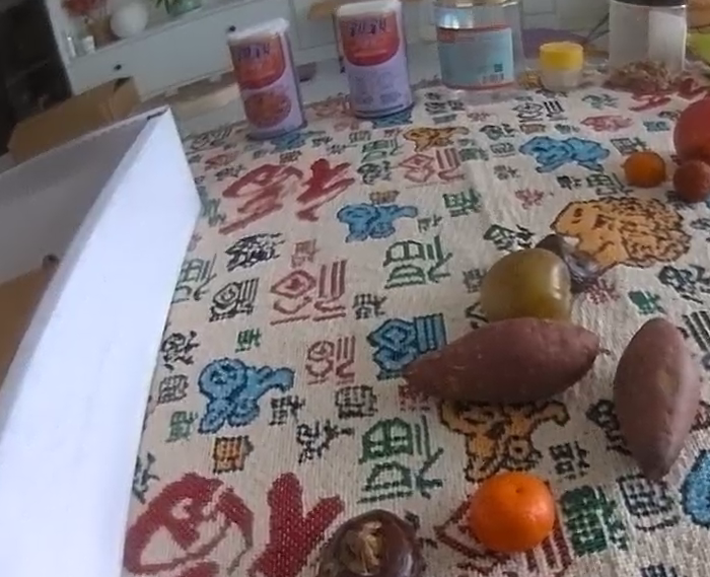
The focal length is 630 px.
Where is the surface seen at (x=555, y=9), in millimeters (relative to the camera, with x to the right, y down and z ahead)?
(855, -1381, 2709)

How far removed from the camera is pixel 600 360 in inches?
11.77

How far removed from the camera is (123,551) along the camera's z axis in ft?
0.902

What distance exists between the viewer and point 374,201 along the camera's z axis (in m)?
0.489

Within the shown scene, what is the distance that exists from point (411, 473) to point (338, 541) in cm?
5.6

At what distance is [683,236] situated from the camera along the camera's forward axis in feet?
1.217

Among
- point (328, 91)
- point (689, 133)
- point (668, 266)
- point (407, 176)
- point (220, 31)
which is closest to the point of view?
point (668, 266)

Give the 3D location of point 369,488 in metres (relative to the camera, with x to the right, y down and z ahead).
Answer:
(0.005, 0.089, 0.271)

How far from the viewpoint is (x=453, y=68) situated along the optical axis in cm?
61.5

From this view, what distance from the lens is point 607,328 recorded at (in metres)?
0.319

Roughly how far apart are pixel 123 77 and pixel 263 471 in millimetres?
2981

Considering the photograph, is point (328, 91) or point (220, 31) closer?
point (328, 91)

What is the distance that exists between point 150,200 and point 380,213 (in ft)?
0.560

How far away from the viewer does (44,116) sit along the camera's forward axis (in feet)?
8.727

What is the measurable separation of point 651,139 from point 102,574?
519mm

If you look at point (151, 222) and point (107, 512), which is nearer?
point (107, 512)

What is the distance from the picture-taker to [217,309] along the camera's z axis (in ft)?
1.367

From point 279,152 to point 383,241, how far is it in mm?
231

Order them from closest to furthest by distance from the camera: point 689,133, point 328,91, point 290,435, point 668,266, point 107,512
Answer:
point 107,512 < point 290,435 < point 668,266 < point 689,133 < point 328,91

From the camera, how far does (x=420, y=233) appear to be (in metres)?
0.435

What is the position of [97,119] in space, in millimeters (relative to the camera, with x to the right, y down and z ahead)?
(-1215, -809, 2665)

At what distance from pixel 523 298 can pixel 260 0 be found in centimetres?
282.2

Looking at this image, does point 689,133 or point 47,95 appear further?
point 47,95
